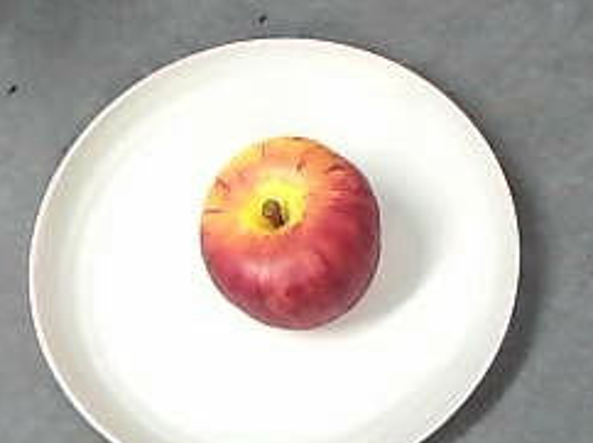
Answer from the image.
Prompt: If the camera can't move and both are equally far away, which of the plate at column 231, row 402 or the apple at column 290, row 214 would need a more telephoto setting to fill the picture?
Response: the apple

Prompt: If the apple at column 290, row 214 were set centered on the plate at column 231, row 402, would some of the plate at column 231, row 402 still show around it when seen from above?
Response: yes

